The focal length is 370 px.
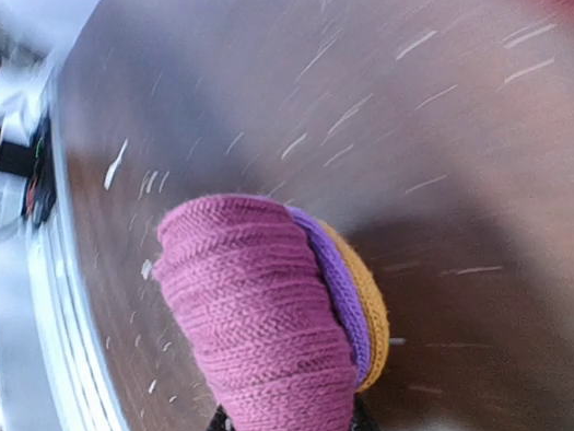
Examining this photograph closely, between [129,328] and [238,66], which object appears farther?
[129,328]

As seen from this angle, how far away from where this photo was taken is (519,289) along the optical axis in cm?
10.8

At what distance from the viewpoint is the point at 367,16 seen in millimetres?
164

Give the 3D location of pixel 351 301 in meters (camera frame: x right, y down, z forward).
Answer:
(0.014, 0.018, 0.078)

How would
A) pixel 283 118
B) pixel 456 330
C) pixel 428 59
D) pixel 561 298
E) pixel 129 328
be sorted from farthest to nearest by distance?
pixel 129 328 → pixel 283 118 → pixel 428 59 → pixel 456 330 → pixel 561 298

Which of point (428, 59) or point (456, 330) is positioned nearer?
point (456, 330)

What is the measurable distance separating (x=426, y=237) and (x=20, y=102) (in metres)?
0.677

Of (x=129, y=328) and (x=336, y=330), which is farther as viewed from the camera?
(x=129, y=328)

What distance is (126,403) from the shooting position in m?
0.230

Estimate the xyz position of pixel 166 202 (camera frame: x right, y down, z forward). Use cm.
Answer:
(-7.8, -0.8, 23.3)

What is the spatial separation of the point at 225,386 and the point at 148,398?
195 mm

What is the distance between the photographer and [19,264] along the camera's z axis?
17.84 inches

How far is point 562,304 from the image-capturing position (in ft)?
0.321

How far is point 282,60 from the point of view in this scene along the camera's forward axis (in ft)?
0.633

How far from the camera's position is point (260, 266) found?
0.069 metres

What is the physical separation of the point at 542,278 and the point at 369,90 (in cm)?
10.6

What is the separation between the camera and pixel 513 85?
0.118m

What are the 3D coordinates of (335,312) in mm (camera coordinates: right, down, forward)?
(10, 20, 76)

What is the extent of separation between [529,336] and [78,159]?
0.414 meters

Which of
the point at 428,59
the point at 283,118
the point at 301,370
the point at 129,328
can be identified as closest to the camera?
the point at 301,370

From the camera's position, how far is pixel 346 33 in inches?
6.70

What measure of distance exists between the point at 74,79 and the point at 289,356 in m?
0.530

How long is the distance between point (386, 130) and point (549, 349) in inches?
4.17
